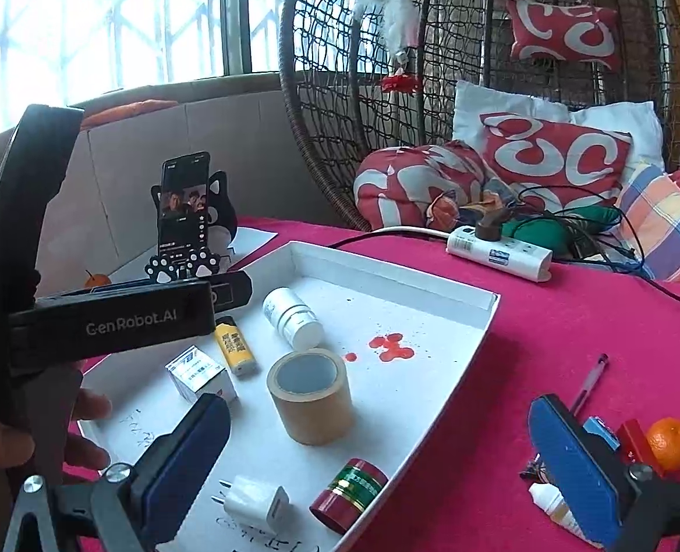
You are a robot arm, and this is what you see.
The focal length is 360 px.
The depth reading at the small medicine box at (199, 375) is 0.247 m.
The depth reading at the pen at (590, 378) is 0.225 m.
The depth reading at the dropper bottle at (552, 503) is 0.143 m.
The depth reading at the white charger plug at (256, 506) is 0.161 m.
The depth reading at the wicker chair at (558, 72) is 0.753 m.
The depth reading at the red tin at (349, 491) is 0.166 m.
